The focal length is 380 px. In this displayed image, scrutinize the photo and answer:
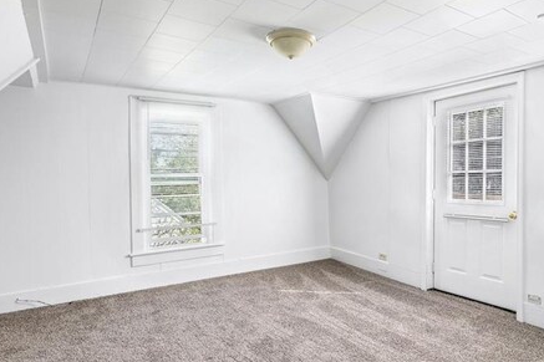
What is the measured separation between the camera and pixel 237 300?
149 inches

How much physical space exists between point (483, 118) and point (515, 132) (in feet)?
1.20

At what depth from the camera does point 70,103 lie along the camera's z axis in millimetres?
3942

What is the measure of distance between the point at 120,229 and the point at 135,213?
0.22 metres

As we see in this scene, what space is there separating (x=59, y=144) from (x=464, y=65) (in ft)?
12.6

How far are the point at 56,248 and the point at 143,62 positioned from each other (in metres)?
2.02

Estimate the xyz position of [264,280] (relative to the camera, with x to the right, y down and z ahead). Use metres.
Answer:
(-0.07, 1.16, 4.43)

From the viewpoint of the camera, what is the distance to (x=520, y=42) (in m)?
2.49

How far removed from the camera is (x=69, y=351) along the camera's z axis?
281 cm

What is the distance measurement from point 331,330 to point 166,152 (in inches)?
105

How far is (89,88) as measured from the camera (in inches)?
159

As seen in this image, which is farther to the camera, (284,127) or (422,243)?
(284,127)

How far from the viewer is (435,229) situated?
156 inches

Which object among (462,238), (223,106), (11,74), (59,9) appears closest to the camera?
(59,9)

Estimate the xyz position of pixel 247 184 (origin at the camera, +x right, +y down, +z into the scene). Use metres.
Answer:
(-0.30, 0.05, 4.87)

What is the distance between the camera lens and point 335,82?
3.76 metres

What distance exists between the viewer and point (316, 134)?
184 inches

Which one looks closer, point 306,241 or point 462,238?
point 462,238

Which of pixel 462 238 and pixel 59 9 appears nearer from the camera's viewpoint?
pixel 59 9

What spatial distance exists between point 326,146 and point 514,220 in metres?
2.35

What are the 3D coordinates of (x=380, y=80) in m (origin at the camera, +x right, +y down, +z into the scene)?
(1.07, -0.98, 3.60)

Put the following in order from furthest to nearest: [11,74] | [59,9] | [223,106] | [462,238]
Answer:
[223,106] > [462,238] > [11,74] > [59,9]

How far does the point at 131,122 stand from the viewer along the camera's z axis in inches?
165
